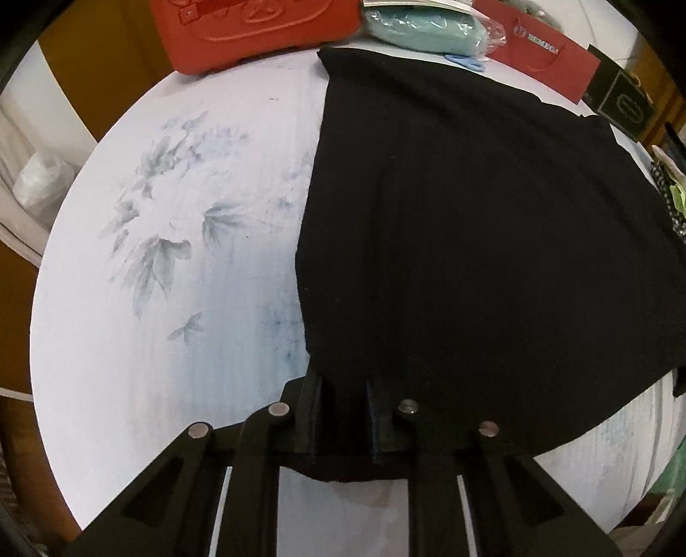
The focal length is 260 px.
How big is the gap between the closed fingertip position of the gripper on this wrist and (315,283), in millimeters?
40

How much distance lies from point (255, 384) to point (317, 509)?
0.072 meters

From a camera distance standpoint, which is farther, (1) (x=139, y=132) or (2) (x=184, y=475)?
(1) (x=139, y=132)

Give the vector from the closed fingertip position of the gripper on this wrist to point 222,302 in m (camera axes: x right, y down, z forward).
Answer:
(-0.065, -0.028, 0.007)

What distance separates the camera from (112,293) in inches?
5.61

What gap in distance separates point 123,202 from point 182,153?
74 mm

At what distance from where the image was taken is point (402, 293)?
0.426ft

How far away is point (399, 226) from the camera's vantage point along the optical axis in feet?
0.474

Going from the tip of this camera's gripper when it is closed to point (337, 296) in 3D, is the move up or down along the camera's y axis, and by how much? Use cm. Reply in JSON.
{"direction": "up", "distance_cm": 3.2}

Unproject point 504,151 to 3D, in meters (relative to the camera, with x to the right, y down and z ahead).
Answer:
(0.141, -0.119, 0.171)

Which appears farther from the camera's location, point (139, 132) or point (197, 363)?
point (139, 132)

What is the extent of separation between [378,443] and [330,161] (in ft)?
0.552

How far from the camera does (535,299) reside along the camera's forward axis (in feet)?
0.414

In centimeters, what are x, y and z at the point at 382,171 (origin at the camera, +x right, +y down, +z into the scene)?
(2.8, -7.8, 16.0)

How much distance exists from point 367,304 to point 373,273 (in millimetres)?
17

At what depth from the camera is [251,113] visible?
20.6cm

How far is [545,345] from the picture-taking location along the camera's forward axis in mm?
117

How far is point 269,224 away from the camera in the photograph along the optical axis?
0.507ft

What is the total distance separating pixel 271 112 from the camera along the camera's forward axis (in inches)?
8.02

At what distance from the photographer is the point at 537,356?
0.116 m

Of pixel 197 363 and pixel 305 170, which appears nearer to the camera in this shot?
pixel 197 363

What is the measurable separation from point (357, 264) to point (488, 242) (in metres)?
0.082

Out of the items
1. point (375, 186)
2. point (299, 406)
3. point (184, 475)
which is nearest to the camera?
point (184, 475)

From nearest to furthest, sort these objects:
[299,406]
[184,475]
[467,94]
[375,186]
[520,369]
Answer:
[184,475] → [299,406] → [520,369] → [375,186] → [467,94]

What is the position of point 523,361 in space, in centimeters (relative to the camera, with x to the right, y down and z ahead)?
(10.1, 3.9, 11.6)

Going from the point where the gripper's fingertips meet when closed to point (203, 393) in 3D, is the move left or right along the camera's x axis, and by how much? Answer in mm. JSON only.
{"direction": "left", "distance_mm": 71}

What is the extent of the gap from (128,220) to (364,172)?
19.7 centimetres
